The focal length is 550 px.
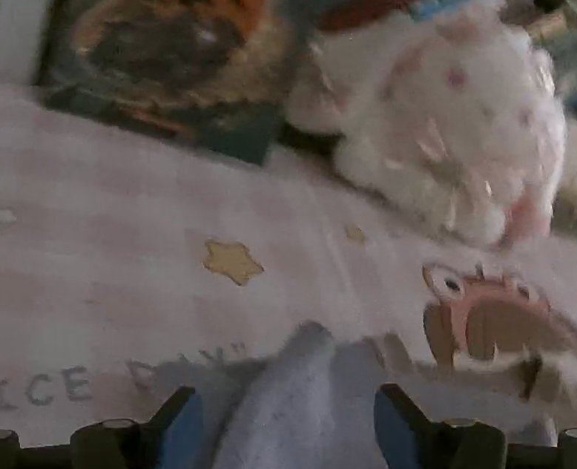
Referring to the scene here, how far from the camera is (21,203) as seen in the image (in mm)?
276

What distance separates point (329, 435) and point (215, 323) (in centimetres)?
8.1

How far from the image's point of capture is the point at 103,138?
1.156ft

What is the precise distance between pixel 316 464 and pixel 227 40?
266 millimetres

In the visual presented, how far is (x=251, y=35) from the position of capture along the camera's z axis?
35.0cm

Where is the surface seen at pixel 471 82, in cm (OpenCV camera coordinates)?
(13.4, -11.4, 38.4)

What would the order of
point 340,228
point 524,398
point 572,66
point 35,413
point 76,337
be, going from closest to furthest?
point 35,413 < point 76,337 < point 524,398 < point 340,228 < point 572,66

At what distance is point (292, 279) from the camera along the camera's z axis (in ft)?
1.05

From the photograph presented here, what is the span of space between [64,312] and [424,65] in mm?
301

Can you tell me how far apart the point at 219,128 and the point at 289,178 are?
0.222ft

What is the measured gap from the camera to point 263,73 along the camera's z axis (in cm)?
36.2

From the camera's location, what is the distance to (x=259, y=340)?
0.27 metres

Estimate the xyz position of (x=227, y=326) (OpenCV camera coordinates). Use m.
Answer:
(-0.030, 0.046, 0.272)

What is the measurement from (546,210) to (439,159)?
0.12 metres

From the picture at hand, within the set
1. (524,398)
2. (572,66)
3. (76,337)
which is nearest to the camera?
(76,337)

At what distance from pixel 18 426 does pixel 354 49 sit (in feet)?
1.13

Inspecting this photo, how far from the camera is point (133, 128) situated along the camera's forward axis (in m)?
0.37

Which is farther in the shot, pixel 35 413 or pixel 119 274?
pixel 119 274

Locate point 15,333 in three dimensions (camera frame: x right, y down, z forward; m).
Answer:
(-0.118, 0.041, 0.216)

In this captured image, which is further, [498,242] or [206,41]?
[498,242]

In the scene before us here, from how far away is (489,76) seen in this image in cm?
38.0

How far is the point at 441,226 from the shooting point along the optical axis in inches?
17.00

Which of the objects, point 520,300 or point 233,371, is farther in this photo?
point 520,300
